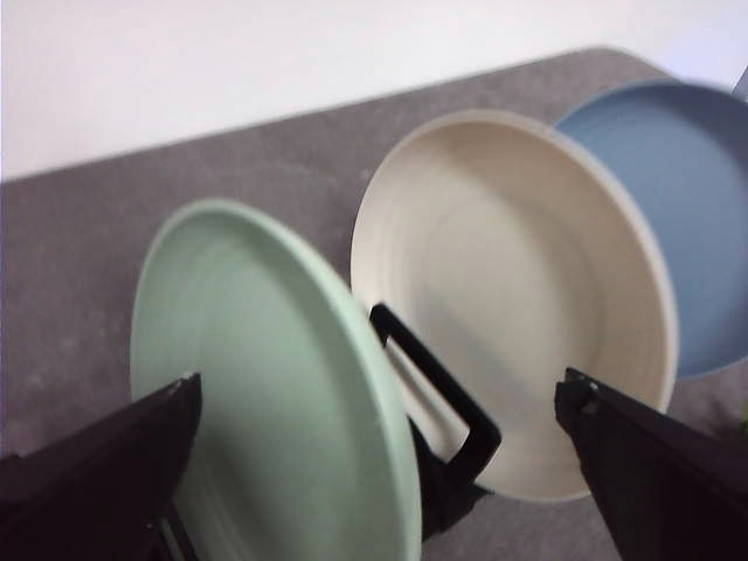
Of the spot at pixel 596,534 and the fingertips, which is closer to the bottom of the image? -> The spot at pixel 596,534
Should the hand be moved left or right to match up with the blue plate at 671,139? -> Right
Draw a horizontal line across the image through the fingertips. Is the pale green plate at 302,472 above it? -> No
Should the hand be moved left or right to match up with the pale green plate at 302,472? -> Left
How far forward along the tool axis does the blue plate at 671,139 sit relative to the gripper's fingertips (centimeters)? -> 25.9 centimeters
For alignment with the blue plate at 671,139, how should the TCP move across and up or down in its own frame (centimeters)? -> 19.6 centimeters to the right, then 3.5 centimeters up
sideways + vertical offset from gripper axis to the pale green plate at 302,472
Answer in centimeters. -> 3.3 centimeters to the left, then 7.8 centimeters down
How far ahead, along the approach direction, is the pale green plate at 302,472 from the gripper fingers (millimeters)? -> 62 millimeters
